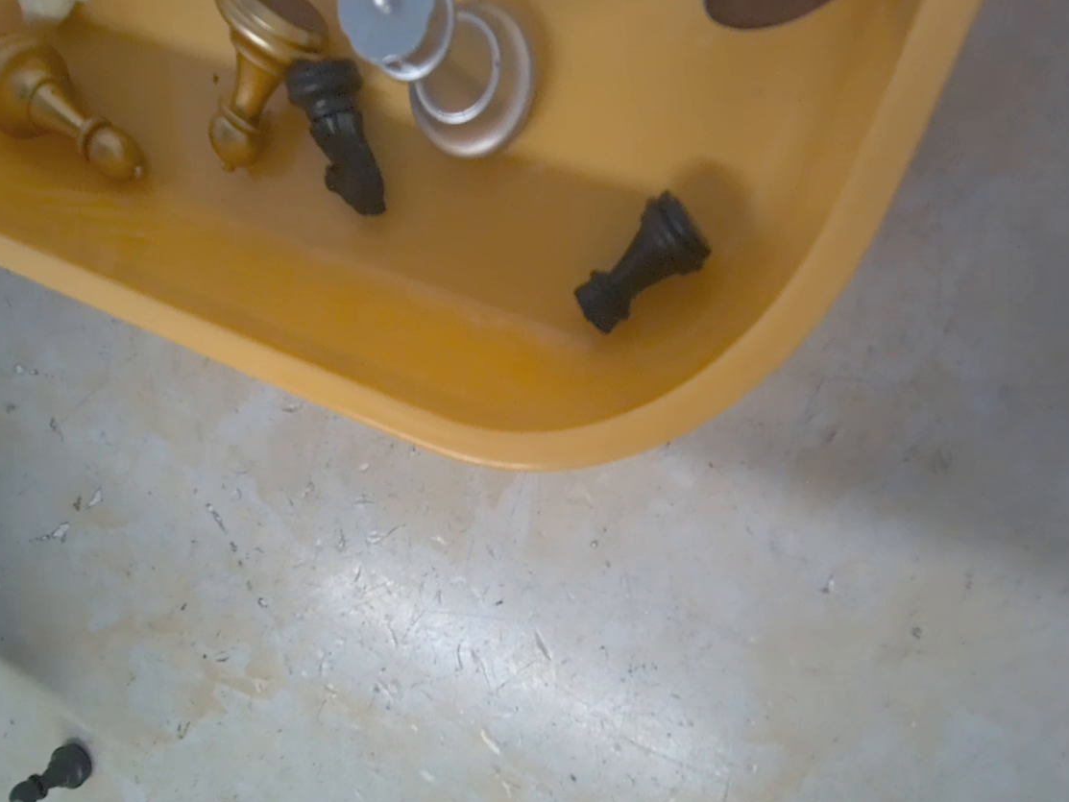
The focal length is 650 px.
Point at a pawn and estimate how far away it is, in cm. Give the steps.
Pixel: (666, 251)
Edge pixels: (578, 302), (691, 222)
Size in the image = √((691 - 578)² + (302 - 222)²) = 138 px
Actual size ≈ 2.8 cm
Depth = focal length × actual size / size in the image = 650 × 2.8 / 138 = 13.2 cm
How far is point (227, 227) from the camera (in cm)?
17.7
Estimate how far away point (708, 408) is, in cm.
8.9
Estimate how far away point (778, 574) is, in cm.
15.3
